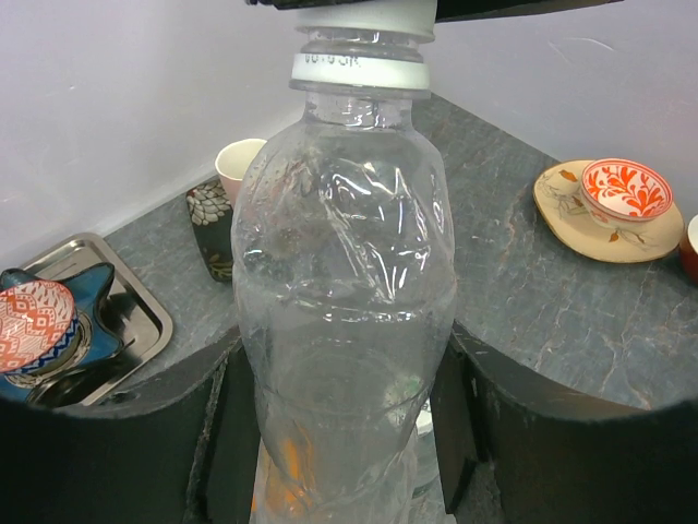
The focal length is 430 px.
Operator: Hey, can you tell me if the red-patterned bowl near (624, 193) is narrower than 9cm? Answer yes or no.
Robot: no
Operator: For the red-patterned bowl near (624, 193) to reach the location of the tan plate near (556, 188), what distances along the camera's left/right, up/down and forward/back are needed? In centimetres, please.
Robot: left 7.8; up 1.5; forward 4.3
